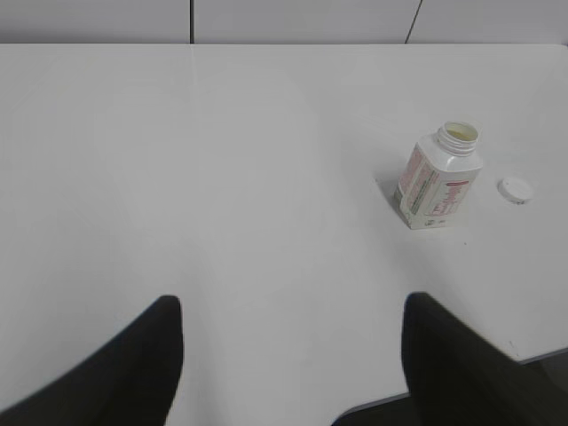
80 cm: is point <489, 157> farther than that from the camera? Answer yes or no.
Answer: No.
